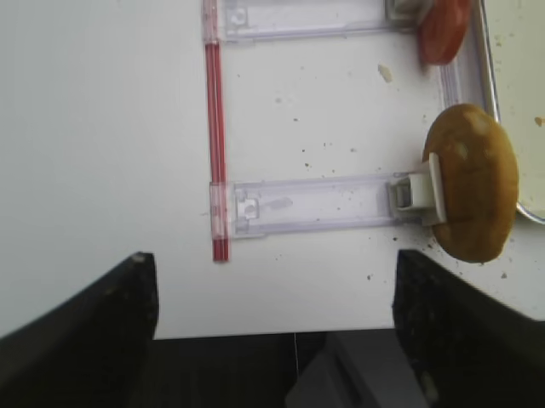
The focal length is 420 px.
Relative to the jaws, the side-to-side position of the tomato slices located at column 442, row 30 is 10.3 cm right.
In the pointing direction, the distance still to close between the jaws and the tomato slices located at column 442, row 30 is 16.8 cm.
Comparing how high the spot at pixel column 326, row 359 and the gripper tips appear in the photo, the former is lower.
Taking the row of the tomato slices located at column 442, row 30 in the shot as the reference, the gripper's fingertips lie below it.
